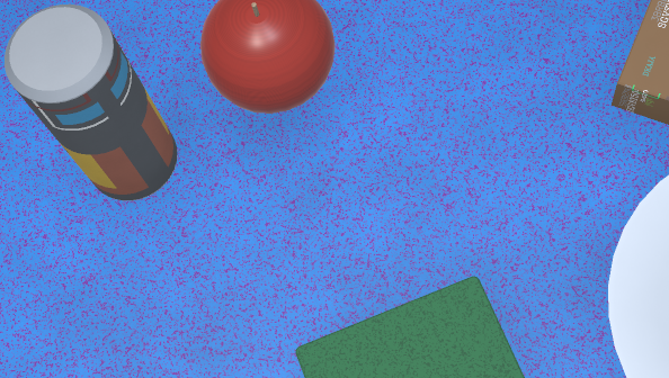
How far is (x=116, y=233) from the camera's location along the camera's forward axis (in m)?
0.62

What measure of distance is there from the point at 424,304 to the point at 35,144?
25.6 cm

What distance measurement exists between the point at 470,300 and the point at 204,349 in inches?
5.76

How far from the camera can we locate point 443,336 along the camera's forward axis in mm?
552

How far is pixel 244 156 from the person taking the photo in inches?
24.98

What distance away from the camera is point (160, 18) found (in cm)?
67.6

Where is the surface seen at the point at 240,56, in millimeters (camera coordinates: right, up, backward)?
(-50, 71, -587)

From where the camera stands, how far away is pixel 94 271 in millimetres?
618

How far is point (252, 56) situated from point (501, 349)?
20.0 centimetres

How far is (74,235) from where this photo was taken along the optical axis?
628 millimetres

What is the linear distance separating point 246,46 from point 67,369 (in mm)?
200

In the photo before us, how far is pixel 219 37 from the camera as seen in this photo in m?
0.59

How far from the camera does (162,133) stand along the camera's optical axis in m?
0.60

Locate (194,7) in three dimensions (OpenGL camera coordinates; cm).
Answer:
(-8.6, 11.2, -67.7)
